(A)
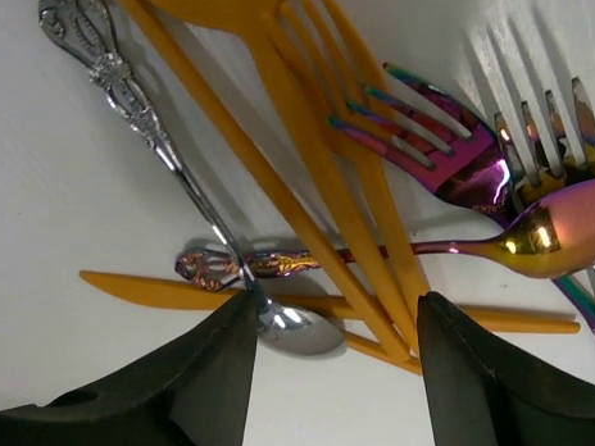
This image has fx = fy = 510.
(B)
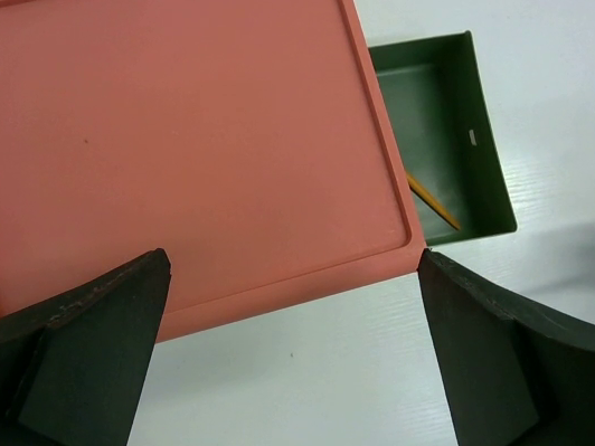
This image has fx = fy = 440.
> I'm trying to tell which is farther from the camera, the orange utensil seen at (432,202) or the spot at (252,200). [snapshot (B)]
The orange utensil seen at (432,202)
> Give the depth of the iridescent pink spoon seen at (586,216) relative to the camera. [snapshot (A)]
14.1cm
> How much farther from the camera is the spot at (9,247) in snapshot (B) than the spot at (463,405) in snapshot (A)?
11.1cm
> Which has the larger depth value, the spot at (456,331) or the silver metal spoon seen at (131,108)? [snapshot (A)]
The silver metal spoon seen at (131,108)
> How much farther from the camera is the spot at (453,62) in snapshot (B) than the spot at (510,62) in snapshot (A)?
28.2cm
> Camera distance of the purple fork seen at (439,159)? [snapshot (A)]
14.4cm
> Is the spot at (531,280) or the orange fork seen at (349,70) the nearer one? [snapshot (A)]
The orange fork seen at (349,70)
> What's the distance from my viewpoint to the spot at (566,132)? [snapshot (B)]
43.8cm
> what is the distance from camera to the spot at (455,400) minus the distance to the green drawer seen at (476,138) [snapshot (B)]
-28.1cm
